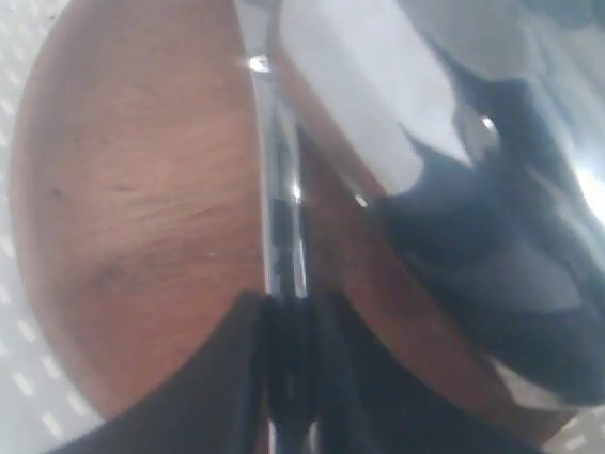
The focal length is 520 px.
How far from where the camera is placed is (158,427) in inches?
2.51

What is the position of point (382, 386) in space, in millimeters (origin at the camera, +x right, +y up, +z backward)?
(12, -23, -78)

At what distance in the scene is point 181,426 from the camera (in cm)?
6.4

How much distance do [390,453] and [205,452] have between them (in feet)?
0.064

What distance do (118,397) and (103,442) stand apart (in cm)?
6.2

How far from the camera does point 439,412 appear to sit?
0.070m

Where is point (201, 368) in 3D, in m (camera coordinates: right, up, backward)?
(-0.016, -0.022, -0.082)

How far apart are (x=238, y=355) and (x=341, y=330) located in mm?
20

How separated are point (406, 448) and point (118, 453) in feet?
0.101

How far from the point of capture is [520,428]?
11.4 cm

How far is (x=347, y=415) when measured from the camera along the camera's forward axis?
2.90 inches

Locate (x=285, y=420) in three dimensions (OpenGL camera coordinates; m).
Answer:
(-0.003, -0.040, -0.111)

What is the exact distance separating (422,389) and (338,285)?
1.60 inches

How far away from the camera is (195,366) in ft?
0.271

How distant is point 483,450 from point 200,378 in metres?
0.040

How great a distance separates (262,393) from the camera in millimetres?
105

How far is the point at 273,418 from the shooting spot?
0.364 feet

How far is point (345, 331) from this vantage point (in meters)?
0.096
